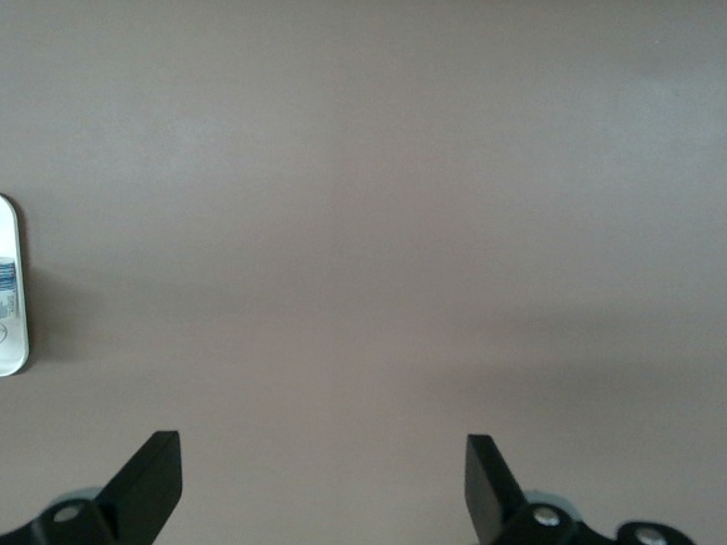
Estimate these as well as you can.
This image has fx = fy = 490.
**Using depth, how far is the spot at [564, 137] from the spot at [67, 317] in m? Just the number.**
0.618

**Determine whether the spot at [443, 24] is located at a distance greater than 1 metre from the camera. (yes/no)**
No

**Could you check if the spot at [67, 317] is closer to the camera than 1.1 metres? (yes/no)**
Yes

**At what distance from the camera does the spot at [232, 321] appear in m? Just the number.**
0.575

**Checking: how far is the spot at [486, 123] from my camera right now in m? Just the number.**
0.540

**I need the actual distance from the spot at [443, 24] to the spot at [301, 421], not the on-screen one. I need it in m. Just the number.**
0.486

**Depth estimate for the spot at [469, 97], please. I need it in m. Just the number.**
0.536

